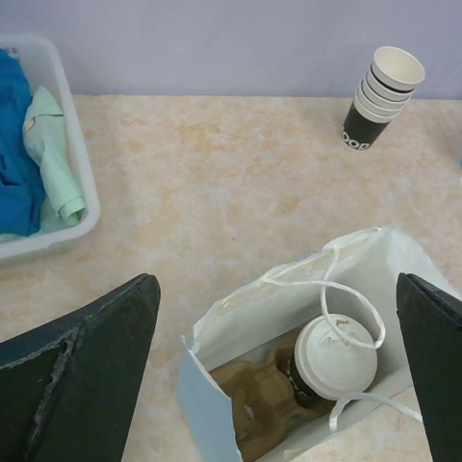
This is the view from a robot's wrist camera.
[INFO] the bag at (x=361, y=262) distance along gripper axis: 6.6 inches
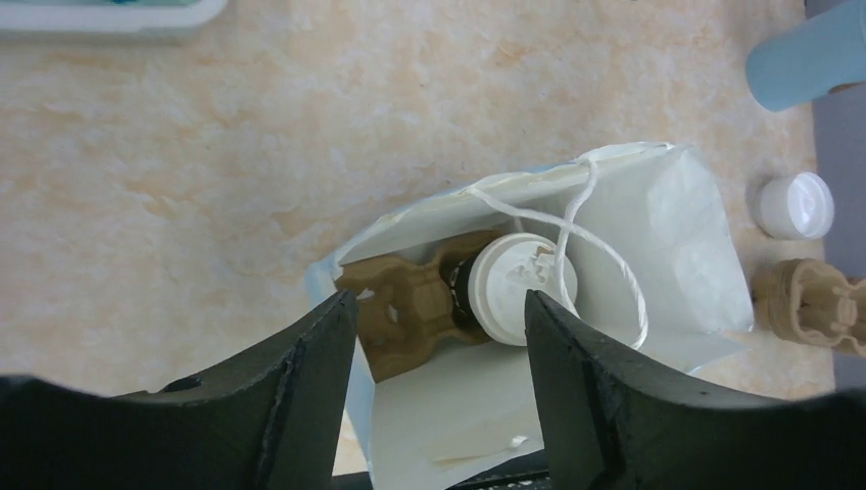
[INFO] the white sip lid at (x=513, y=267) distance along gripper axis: 4.9 inches
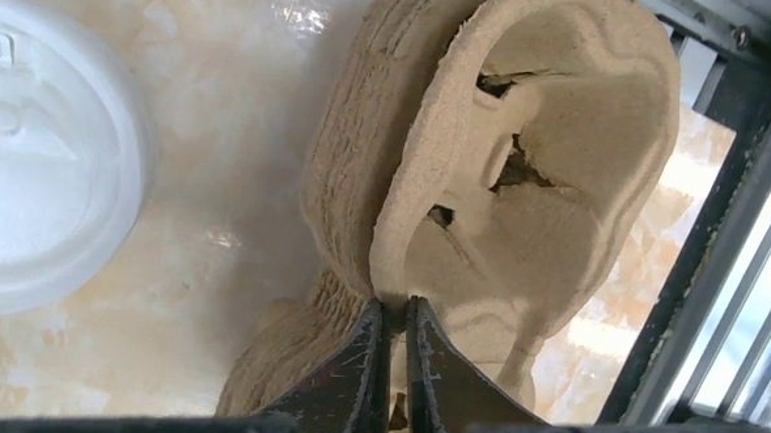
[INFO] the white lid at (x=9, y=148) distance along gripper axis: 1.8 inches
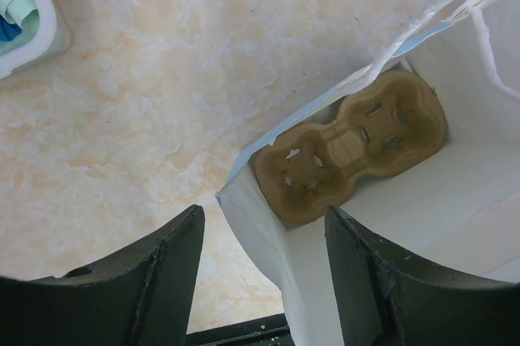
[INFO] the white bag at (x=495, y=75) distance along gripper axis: 5.0 inches
